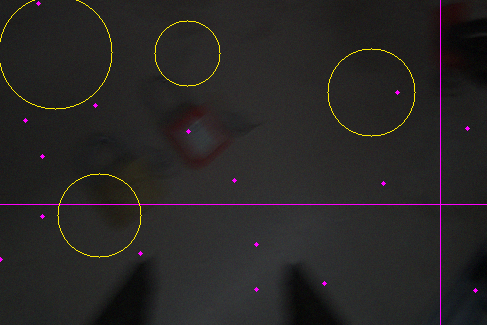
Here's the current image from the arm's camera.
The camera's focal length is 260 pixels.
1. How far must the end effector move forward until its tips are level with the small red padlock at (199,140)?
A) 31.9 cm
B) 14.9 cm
B)
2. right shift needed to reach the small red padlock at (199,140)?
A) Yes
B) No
B)
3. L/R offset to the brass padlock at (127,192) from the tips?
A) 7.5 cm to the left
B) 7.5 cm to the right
A)
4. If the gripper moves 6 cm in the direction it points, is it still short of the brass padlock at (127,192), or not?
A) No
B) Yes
B)
